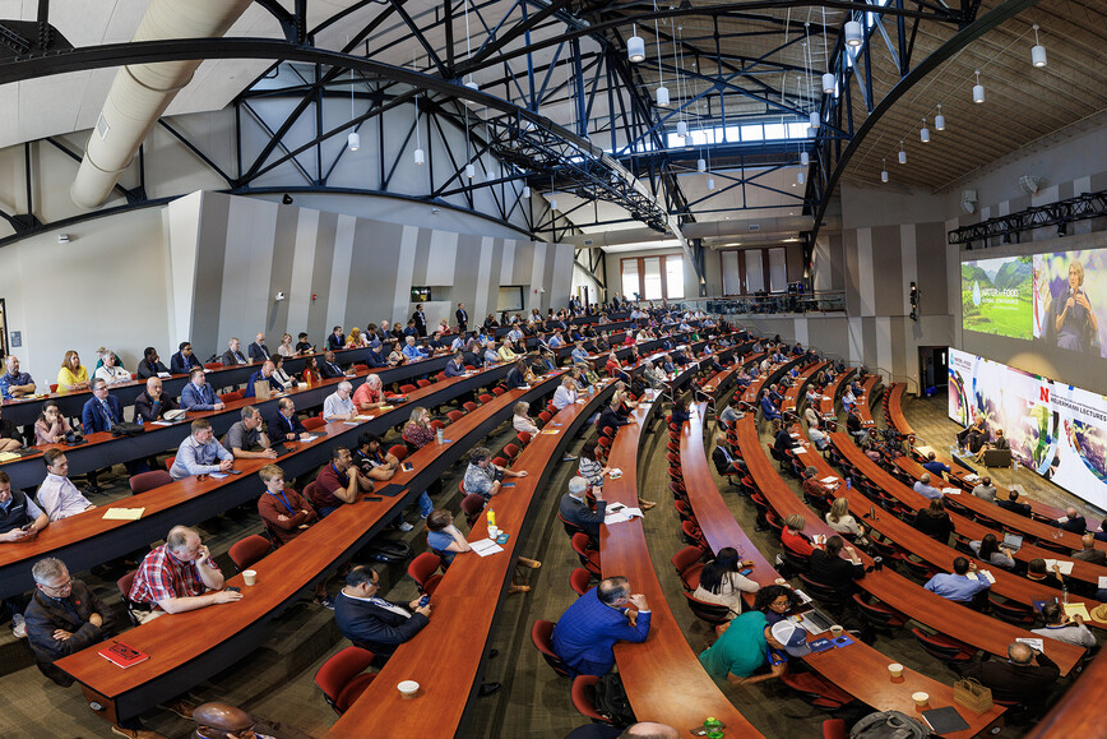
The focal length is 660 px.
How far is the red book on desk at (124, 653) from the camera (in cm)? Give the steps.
Opposite edges: (98, 653), (149, 656)
Real span ≈ 27.5 cm
Span in pixels = √((149 - 98)² + (656 - 653)²) = 51 px
Depth = focal length × real span / span in pixels = 660 × 27.5 / 51 = 355.9 cm
